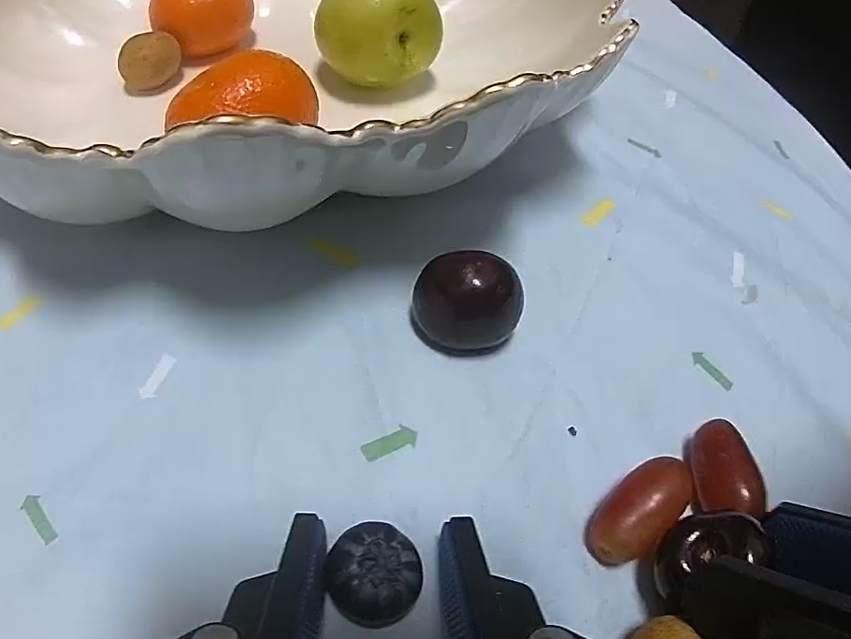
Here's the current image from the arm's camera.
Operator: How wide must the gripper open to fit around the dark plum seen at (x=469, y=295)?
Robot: 2.9cm.
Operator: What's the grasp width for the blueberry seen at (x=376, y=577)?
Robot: 2.1cm.
